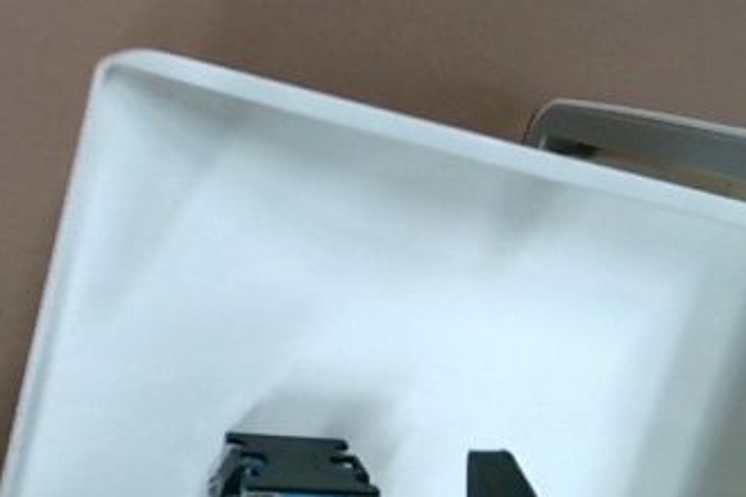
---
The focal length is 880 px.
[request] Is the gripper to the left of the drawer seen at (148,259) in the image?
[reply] Nope.
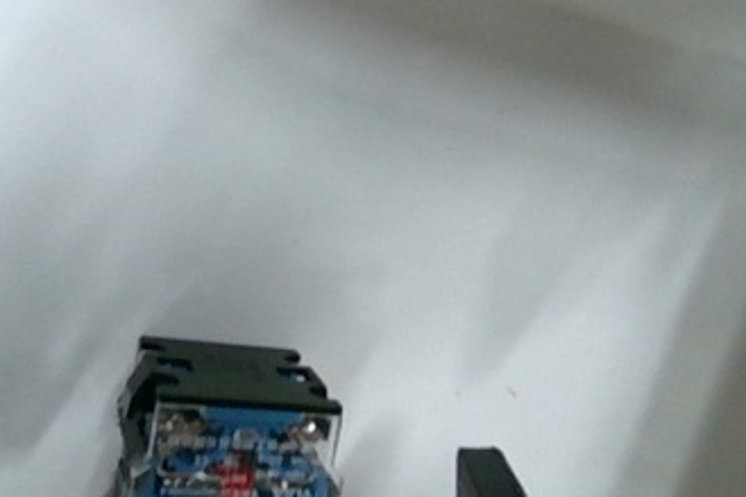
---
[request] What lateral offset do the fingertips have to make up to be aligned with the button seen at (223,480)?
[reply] Right by 0.3 centimeters.
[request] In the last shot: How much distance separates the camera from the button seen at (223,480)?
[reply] 15.3 centimeters.
